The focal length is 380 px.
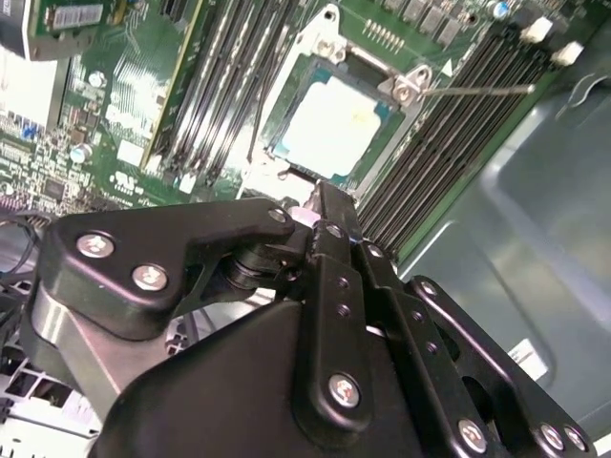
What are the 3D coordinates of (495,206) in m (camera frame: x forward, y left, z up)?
(0.205, -0.104, 0.011)

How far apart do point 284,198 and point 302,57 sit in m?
0.08

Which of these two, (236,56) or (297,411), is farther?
(236,56)

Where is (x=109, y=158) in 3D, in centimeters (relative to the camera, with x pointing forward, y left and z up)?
(22.2, 11.5, 4.0)

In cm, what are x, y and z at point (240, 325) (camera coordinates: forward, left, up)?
(7.4, 1.3, -2.0)

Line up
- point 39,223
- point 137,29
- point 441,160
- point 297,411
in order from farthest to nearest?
point 39,223 > point 441,160 > point 137,29 > point 297,411

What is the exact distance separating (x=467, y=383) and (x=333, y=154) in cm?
14.2

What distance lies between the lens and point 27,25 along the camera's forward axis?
12.3 cm

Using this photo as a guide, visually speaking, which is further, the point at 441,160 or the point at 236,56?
the point at 441,160

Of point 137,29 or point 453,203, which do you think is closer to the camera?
point 137,29

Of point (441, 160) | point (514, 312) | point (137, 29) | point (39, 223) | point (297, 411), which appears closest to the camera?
point (297, 411)

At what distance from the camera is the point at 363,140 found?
0.21 metres

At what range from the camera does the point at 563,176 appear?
0.18 metres

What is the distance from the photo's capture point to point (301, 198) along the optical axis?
0.23 meters

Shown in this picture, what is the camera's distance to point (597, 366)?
12.6 cm

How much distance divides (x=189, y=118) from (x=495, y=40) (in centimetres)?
16.2

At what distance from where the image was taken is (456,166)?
222 mm

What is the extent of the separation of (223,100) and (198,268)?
0.440ft

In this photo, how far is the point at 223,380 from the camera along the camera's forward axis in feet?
0.20

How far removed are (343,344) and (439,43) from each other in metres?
0.17

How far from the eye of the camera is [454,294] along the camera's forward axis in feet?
0.67

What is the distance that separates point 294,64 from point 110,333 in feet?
0.55

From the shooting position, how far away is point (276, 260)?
0.358 feet
